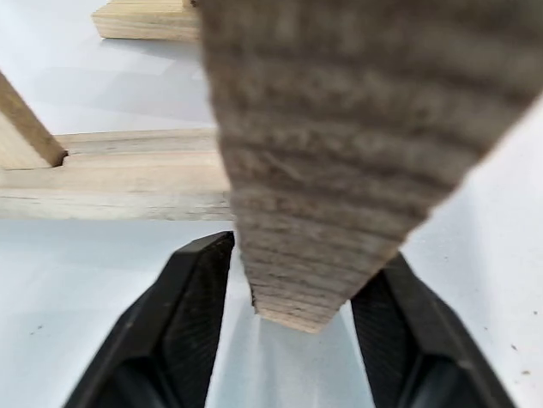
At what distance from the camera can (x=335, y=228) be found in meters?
0.054

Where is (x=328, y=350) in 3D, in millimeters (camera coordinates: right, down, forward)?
(22, 57, 97)

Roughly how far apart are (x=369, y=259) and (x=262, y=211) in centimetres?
2.7

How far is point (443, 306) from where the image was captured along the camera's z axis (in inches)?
2.23

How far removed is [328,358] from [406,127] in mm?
90

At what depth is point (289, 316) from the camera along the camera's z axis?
3.69 inches

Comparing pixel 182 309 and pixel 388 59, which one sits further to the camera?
pixel 182 309

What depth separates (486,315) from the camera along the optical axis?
101 millimetres

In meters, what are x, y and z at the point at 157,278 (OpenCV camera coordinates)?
(-0.028, 0.019, 0.065)

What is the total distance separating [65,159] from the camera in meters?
0.121

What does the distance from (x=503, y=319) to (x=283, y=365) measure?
92 millimetres

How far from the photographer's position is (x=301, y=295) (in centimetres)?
7.7

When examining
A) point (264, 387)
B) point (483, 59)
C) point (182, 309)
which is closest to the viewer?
point (483, 59)

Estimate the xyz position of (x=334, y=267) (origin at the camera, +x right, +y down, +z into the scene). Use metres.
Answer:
(0.015, 0.015, 0.062)

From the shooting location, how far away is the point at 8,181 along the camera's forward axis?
4.58 inches

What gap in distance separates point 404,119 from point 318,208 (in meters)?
0.022

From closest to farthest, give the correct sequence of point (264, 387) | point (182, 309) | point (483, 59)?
point (483, 59) < point (182, 309) < point (264, 387)

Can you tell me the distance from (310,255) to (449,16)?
0.154 feet

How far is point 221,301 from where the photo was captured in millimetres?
81

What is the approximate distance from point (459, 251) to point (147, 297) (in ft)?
0.431

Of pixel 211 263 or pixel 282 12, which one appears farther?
pixel 211 263

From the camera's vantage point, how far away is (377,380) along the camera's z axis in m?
0.063

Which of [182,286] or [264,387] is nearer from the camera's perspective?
[182,286]
